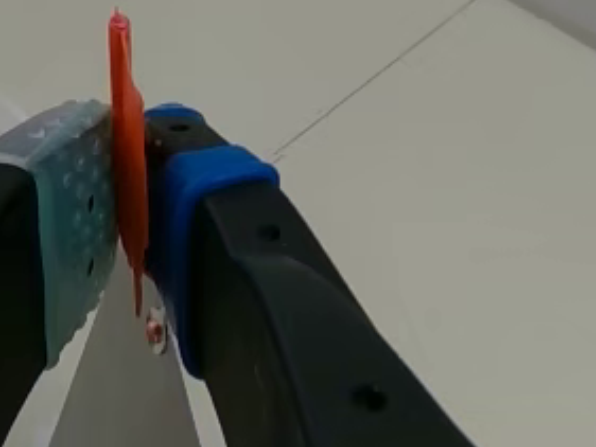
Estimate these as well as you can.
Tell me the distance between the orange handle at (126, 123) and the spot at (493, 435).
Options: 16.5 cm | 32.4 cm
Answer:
32.4 cm
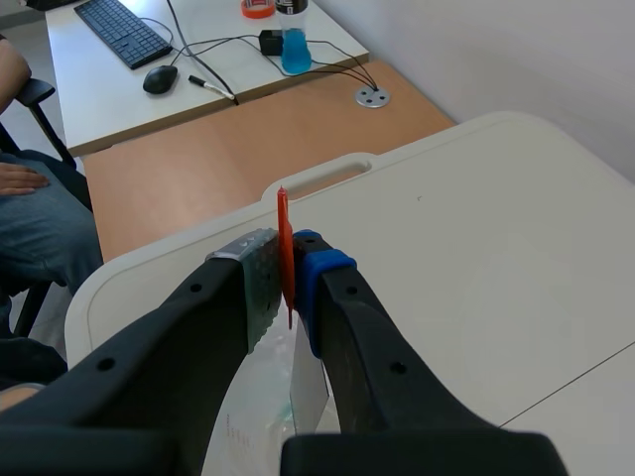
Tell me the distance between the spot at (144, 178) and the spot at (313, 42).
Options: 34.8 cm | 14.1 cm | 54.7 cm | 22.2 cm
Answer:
54.7 cm
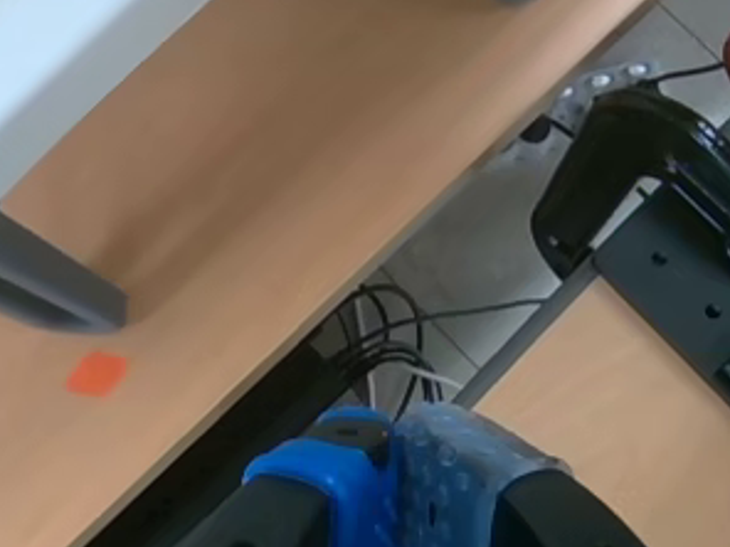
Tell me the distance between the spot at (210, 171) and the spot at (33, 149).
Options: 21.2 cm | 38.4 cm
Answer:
21.2 cm
